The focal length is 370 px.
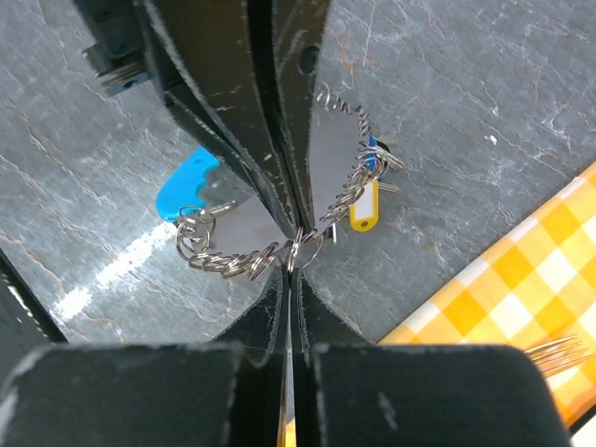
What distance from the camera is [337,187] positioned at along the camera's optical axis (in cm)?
19.1

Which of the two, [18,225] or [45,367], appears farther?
[18,225]

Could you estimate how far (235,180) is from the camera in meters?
0.28

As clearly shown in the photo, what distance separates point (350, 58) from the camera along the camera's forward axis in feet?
1.00

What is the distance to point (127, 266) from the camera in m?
0.27

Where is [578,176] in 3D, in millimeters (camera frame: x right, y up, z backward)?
(223, 38, -295)

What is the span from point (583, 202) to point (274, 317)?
0.30 m

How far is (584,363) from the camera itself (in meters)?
0.28

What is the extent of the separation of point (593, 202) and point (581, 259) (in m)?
0.05

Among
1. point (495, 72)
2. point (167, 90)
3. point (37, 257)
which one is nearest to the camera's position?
point (167, 90)

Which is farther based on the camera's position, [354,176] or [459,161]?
[459,161]

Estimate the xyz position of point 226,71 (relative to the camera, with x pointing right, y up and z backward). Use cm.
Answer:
(-1.9, 4.0, -9.7)

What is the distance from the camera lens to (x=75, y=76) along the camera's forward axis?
28.6 centimetres

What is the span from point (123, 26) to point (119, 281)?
8.00 inches

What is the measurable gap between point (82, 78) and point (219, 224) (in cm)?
20.0

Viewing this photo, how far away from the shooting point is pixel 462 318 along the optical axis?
273mm

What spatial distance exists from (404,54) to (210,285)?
242mm

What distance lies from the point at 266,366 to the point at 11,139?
324mm

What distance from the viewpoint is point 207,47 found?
88 mm

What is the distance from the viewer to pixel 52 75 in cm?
28.5

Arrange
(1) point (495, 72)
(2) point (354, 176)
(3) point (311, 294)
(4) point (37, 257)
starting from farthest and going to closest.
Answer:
(1) point (495, 72) → (4) point (37, 257) → (2) point (354, 176) → (3) point (311, 294)

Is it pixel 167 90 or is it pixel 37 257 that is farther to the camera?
pixel 37 257

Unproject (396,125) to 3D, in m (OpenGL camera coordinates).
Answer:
(0.079, 0.078, -0.300)
